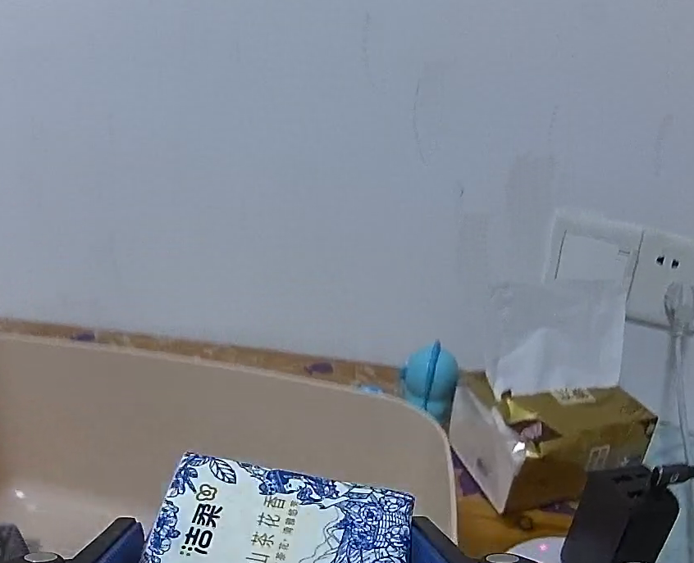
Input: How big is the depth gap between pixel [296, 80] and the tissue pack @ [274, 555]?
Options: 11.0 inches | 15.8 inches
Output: 15.8 inches
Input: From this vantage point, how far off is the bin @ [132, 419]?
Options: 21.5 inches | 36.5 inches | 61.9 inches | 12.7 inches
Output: 12.7 inches
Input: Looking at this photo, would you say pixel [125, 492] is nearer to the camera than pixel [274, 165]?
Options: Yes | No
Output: Yes
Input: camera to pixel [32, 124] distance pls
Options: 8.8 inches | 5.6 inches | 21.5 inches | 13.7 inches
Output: 21.5 inches
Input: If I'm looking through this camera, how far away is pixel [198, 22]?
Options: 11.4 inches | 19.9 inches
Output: 19.9 inches
